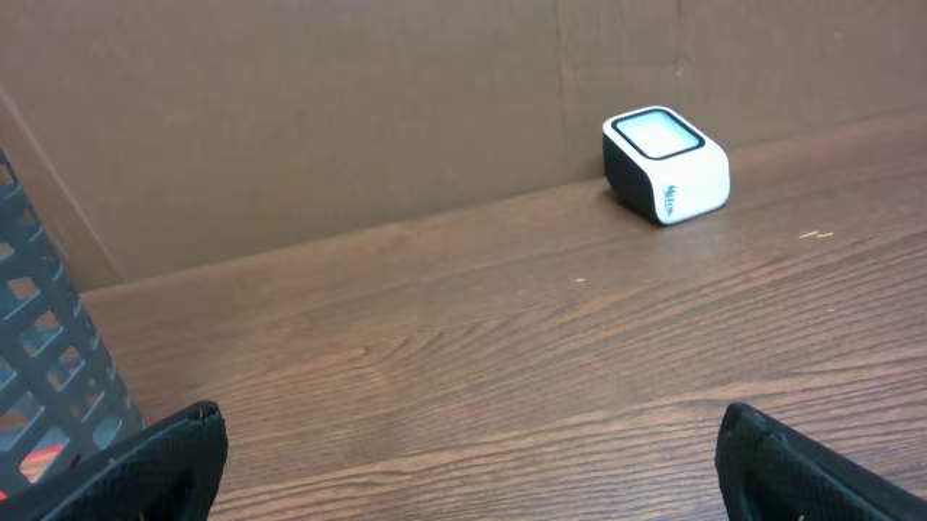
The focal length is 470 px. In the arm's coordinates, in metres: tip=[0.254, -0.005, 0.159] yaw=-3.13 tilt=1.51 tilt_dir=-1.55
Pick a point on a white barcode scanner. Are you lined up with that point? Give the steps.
White barcode scanner: pixel (668, 171)
Spot straight below the gripper: below the picture
Error right in the picture ~ 0.180 m
Error up in the picture ~ 0.373 m
Picture right, in the arm's axes = (cos(yaw), sin(yaw)) = (cos(-3.13), sin(-3.13)) = (-1.000, -0.012)
Picture up, in the arm's axes = (-sin(yaw), cos(yaw)) = (0.012, -1.000)
Move = error right * picture right + error up * picture up = 0.180 * (-1.000, -0.012) + 0.373 * (0.012, -1.000) = (-0.176, -0.375) m
Target = tip + move = (0.254, -0.005) + (-0.176, -0.375) = (0.078, -0.380) m
Length of the move = sqrt((-0.176)**2 + (-0.375)**2) = 0.414 m
Lined up (within 0.02 m)? 0.414 >= 0.02, so no
